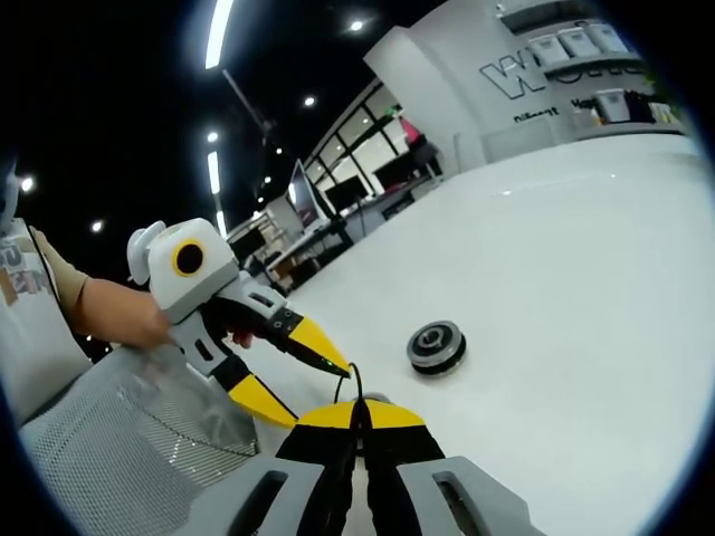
Q: Depth-wise, how much farther is the spot at pixel (336, 113) than the spot at pixel (477, 116)? Use m. Roughly is fine. Answer in JSON.
A: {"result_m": 1.4}
Q: How far away does the spot at pixel (283, 275) sit from the point where this was shot? Use m. Roughly is fine. Answer in JSON.
A: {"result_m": 3.7}
Q: nearer the camera? the spot at pixel (494, 117) or the spot at pixel (451, 203)
Answer in JSON.
A: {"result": "spot at pixel (451, 203)"}
Q: Can you tell how far the spot at pixel (339, 343) is from the camera? Use m. Roughly is fine. Answer in JSON.
A: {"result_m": 0.3}
Q: Measure the spot at pixel (477, 116) to the spot at pixel (339, 343), straight line. Use m. Roughly is fine. Answer in JSON.
A: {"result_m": 2.4}
Q: is the camera less than 0.2 m away from the spot at pixel (468, 237)
Answer in JSON.
A: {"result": false}
Q: In the actual world, the spot at pixel (336, 113) is how far from the spot at pixel (494, 117)? Use m. Roughly is fine. Answer in JSON.
A: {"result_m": 2.5}
